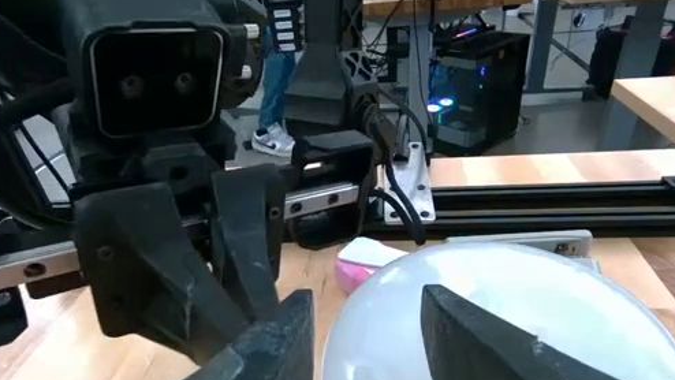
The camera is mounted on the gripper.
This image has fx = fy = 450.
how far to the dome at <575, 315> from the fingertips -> About 6.5 centimeters
